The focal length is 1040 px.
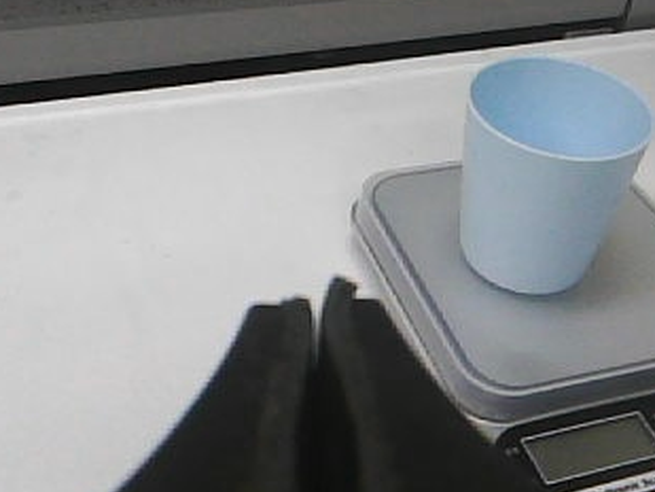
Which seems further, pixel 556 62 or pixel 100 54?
pixel 100 54

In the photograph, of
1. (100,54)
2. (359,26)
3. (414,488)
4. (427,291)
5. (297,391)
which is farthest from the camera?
(359,26)

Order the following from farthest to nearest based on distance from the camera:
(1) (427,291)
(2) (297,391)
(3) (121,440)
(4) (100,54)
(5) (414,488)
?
(4) (100,54), (1) (427,291), (3) (121,440), (2) (297,391), (5) (414,488)

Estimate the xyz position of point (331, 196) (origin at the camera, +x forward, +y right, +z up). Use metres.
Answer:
(0.556, 0.002, 0.027)

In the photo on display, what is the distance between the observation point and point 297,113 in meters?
0.612

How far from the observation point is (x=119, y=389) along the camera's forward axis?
44.4 centimetres

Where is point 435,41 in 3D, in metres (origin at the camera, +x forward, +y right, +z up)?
(0.685, 0.072, 0.136)

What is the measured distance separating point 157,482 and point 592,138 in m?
0.391

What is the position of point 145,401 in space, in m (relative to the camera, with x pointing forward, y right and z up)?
(0.440, -0.075, -0.064)

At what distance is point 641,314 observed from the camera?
0.455 m

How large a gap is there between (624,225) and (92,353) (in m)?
0.252

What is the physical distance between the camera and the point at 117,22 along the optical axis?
23.17 inches

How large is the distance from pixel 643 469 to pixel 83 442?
0.711 feet

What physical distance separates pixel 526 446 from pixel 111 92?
339 mm

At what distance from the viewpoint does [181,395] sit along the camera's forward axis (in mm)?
445

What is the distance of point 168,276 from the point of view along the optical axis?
0.498m

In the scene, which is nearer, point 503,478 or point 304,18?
point 503,478

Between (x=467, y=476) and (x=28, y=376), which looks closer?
(x=467, y=476)

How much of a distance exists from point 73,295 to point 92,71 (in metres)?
0.176

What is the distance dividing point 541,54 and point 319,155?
0.201m

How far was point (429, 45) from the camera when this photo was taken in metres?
0.687

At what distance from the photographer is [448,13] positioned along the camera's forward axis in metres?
0.675

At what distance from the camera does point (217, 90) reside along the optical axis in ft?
2.046
